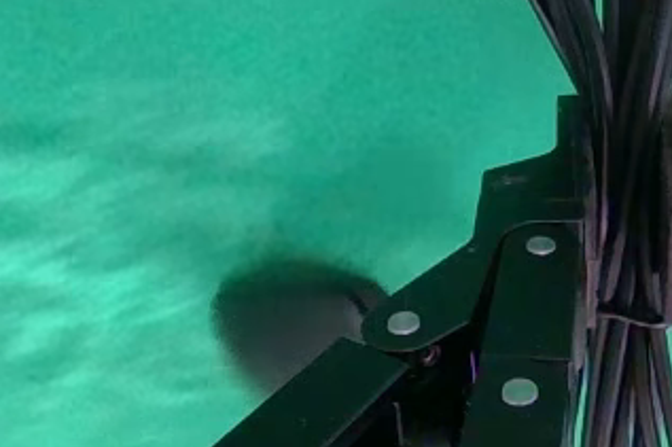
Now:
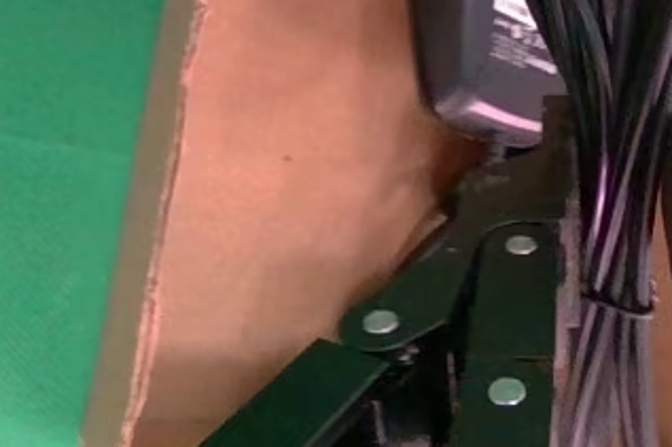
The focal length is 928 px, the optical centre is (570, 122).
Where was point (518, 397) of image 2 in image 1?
on the gripper
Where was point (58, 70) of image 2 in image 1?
out of view
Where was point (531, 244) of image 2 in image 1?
on the gripper
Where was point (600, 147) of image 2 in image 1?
on the gripper
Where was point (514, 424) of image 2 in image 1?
on the gripper
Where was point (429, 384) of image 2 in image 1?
on the gripper
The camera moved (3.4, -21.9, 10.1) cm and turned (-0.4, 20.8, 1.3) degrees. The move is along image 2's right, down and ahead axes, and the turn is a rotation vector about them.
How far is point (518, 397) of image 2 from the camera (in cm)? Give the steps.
Match in image 1: it moves with the camera, so can't triangulate
Depth by eye ≈ 8.8 cm
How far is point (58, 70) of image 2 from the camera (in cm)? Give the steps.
Match in image 1: out of view, so can't triangulate
Depth by eye ≈ 22.4 cm
